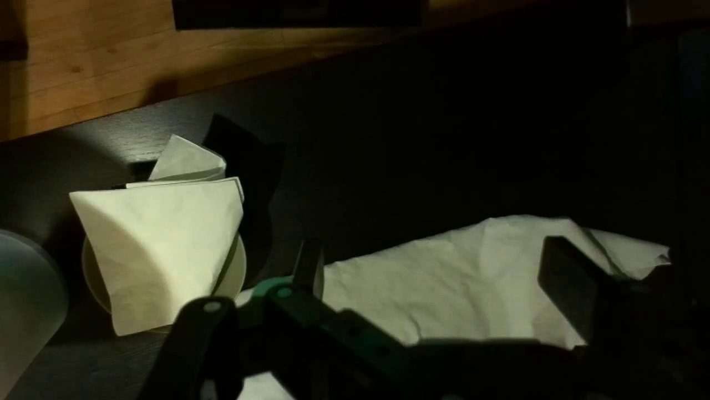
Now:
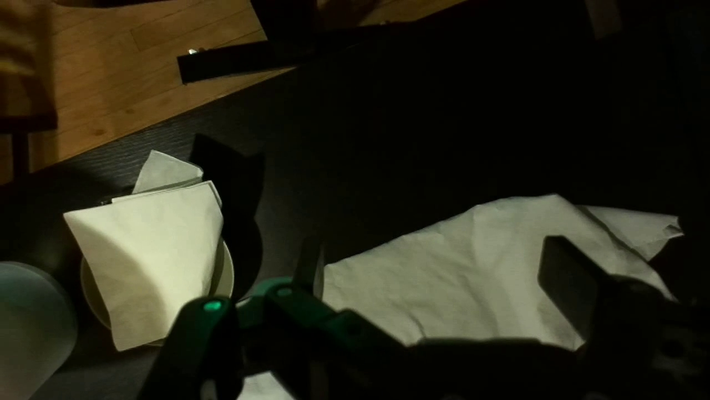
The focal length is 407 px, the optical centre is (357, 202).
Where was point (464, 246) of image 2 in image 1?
[471, 256]
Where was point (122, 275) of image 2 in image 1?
[129, 261]
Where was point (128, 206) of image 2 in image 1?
[144, 194]
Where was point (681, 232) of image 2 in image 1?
[669, 262]
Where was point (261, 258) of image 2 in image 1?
[269, 249]
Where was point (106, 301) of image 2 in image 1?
[107, 285]
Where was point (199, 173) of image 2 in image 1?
[222, 164]
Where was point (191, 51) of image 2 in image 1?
out of view
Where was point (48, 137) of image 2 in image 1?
[16, 68]
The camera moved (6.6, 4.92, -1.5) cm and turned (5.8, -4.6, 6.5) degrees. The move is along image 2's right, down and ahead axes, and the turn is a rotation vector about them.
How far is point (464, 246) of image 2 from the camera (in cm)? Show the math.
Match in image 1: (471, 256)
Lens distortion: small
Without the rotation = (471, 256) rotated by (-5.8, 4.6, -6.5) degrees = (518, 285)
Shift in x = 518 - 464 = 54 px
Pixels from centre = 518 - 357 = 161 px
Depth = (focal length × move right - pixels from centre × move ahead) / shift = (407 × 6.6 - 161 × (-1.5)) / 54 = (2686.2 - (-241.5)) / 54 = 2927.7 / 54 = 54.2 cm
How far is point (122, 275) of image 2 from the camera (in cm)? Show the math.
Match in image 1: (129, 261)
Lens distortion: small
Without the rotation = (129, 261) rotated by (-5.8, 4.6, -6.5) degrees = (176, 324)
Shift in x = 176 - 122 = 54 px
Pixels from centre = 176 - 357 = -181 px
Depth = (focal length × move right - pixels from centre × move ahead) / shift = (407 × 6.6 - (-181) × (-1.5)) / 54 = (2686.2 - 271.5) / 54 = 2414.7 / 54 = 44.7 cm
